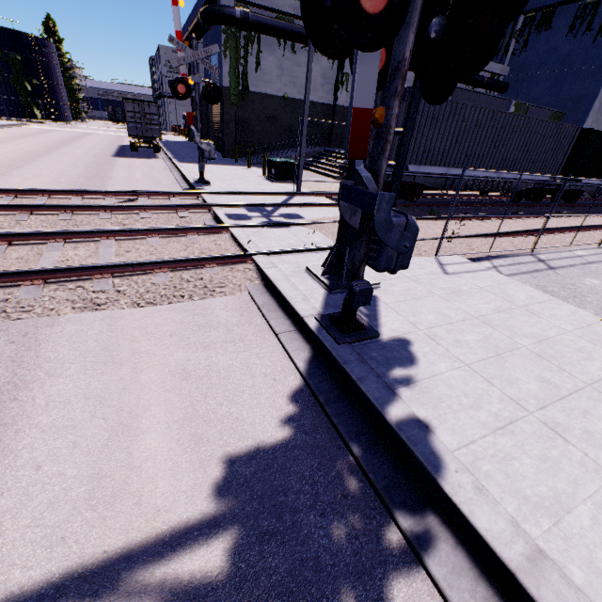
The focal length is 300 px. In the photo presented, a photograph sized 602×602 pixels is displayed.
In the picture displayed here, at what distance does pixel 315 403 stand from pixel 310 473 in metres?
0.83

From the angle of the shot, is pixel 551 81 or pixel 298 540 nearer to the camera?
pixel 298 540

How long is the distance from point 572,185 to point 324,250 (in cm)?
1934

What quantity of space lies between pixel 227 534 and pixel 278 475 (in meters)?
0.59

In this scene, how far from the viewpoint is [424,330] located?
4547mm

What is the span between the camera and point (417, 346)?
4.16m

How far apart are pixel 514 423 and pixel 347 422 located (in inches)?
68.3

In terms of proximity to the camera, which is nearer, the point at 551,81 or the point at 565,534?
the point at 565,534

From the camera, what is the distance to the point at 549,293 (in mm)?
6949

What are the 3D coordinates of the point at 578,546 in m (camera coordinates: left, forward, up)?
(-2.01, 2.18, -1.78)

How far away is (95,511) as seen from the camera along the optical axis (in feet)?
7.59

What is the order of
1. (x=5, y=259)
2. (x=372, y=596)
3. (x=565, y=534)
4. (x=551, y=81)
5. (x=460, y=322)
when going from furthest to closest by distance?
(x=551, y=81) > (x=5, y=259) > (x=460, y=322) > (x=565, y=534) > (x=372, y=596)

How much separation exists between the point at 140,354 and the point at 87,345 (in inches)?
28.7

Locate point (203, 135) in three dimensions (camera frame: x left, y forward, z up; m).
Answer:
(10.41, 32.19, 17.65)

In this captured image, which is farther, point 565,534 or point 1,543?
point 565,534

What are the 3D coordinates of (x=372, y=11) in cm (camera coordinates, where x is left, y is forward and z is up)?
(-55, 235, 226)

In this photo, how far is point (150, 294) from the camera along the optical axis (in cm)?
510

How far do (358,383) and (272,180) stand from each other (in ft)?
49.4

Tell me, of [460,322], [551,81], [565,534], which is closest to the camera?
[565,534]

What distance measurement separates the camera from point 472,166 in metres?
13.9

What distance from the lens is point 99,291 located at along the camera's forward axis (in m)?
4.98

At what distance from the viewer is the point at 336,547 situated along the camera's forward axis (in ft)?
7.40

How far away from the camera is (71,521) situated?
7.34 feet
